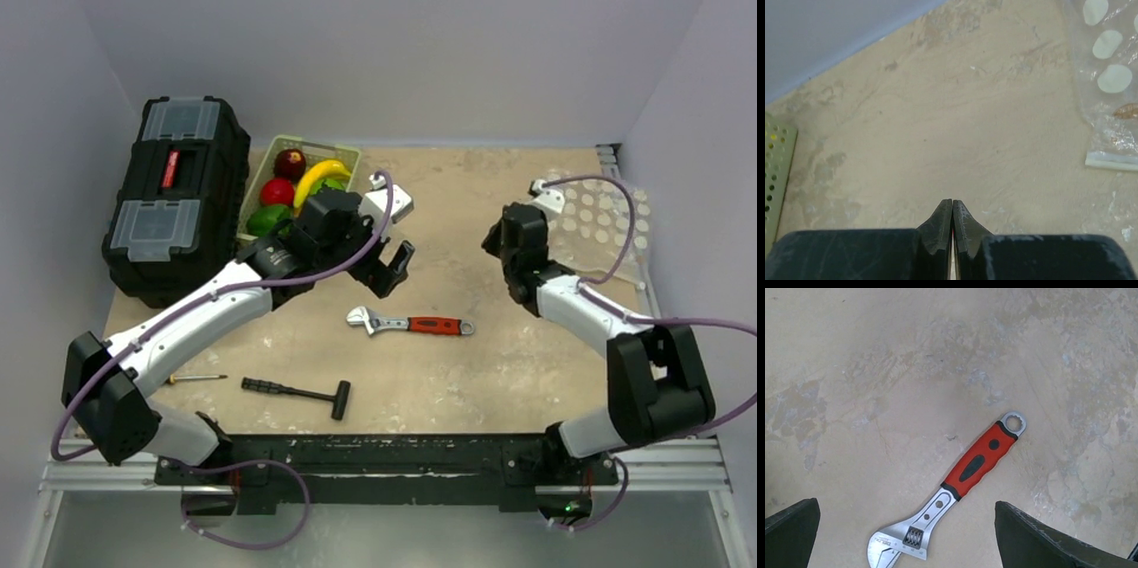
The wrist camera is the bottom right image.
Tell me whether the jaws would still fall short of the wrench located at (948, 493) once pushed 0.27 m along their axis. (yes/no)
No.

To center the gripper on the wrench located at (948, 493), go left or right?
Right.

